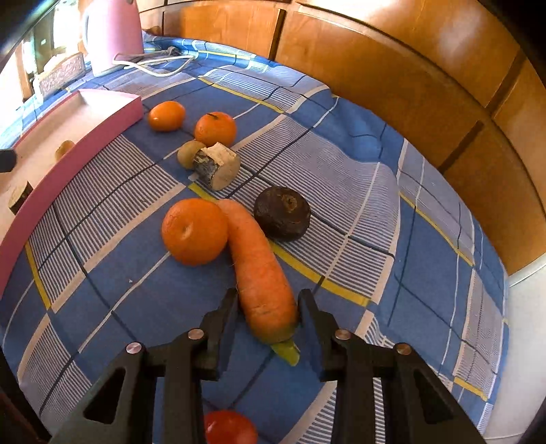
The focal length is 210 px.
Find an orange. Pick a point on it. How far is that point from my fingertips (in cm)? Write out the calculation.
Where the fingertips would meet: at (270, 296), depth ≈ 12.9 cm
Orange: at (195, 232), depth ≈ 11.0 cm
Forward = object depth - fingertip depth = 11.0 - 12.9 = -1.9 cm
Right of the fingertips ≈ -4.1 cm
Down from the fingertips ≈ -4.0 cm
Total distance = √(forward² + right² + down²) = √((-1.9)² + (-4.1)² + (-4.0)²) = 6.0 cm
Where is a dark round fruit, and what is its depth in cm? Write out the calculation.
Location: (282, 213)
Edges: (261, 192), (303, 235)
Span in pixels = √((303 - 261)² + (235 - 192)²) = 60 px
Actual span ≈ 4.3 cm
Distance from the camera = focal length · actual span / span in pixels = 210 · 4.3 / 60 = 15.1 cm
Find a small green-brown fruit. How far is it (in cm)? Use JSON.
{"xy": [188, 154], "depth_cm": 15.1}
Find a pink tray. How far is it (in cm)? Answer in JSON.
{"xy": [113, 113], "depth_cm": 14.1}
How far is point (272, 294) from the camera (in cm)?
10.8
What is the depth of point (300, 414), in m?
0.093
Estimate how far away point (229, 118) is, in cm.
16.6
